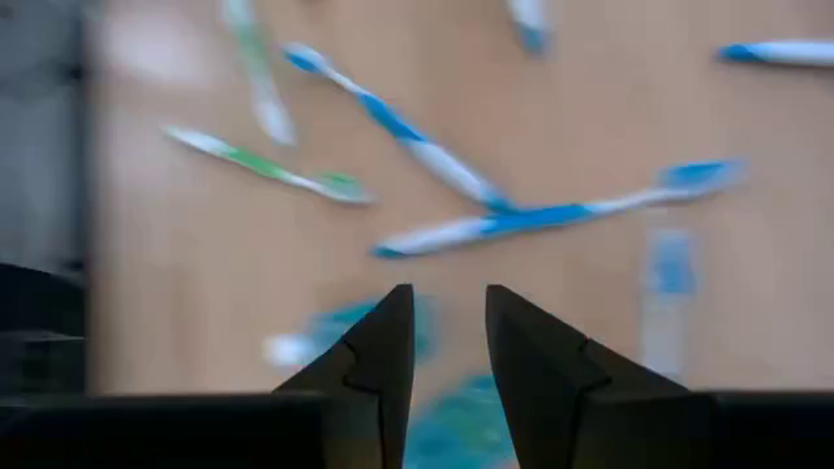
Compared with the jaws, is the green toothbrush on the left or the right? Left.
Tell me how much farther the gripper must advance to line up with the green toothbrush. 179 mm.
